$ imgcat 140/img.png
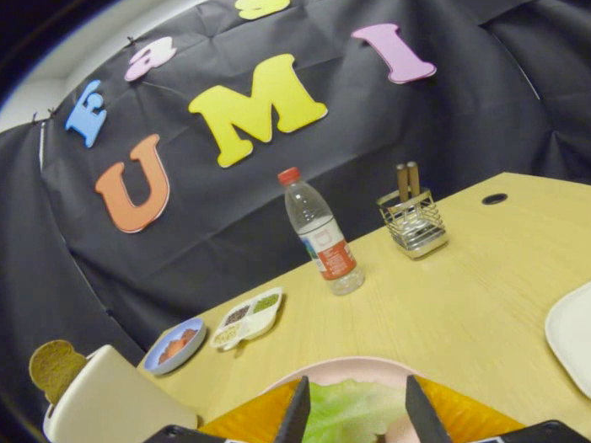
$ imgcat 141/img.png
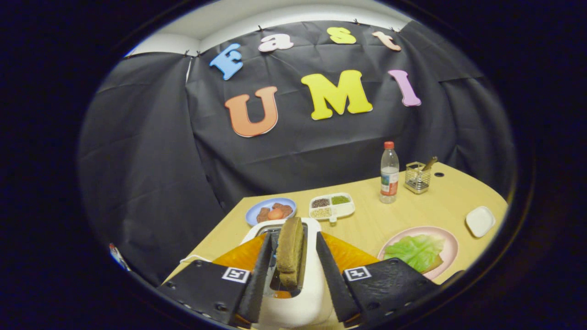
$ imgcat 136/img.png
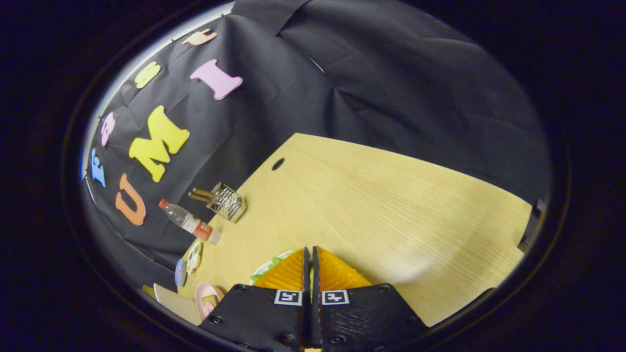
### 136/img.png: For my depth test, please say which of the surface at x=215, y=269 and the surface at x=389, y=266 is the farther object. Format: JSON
{"result": "surface at x=215, y=269"}

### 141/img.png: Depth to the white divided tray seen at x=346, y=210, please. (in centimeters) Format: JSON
{"result_cm": 45.5}

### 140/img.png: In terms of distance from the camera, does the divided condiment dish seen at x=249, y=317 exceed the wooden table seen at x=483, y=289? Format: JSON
{"result": true}

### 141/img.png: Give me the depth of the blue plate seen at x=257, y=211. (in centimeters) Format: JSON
{"result_cm": 57.1}

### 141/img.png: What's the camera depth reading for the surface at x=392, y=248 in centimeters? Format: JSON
{"result_cm": 20.5}

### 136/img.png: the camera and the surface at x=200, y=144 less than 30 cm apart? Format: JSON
{"result": false}

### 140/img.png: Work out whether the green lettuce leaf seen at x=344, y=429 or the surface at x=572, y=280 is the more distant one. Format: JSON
{"result": "surface at x=572, y=280"}

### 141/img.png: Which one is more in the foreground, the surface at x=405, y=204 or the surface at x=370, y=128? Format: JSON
{"result": "surface at x=405, y=204"}

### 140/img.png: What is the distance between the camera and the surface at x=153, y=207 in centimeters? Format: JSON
{"result_cm": 81.5}

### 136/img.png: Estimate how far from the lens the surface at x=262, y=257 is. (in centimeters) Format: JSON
{"result_cm": 24.4}

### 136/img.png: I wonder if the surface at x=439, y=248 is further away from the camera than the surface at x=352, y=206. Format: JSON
{"result": false}

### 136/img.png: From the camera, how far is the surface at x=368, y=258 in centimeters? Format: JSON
{"result_cm": 14.8}

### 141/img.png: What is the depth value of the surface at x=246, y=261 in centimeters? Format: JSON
{"result_cm": 7.7}

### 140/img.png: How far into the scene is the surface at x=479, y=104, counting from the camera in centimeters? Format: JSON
{"result_cm": 64.6}

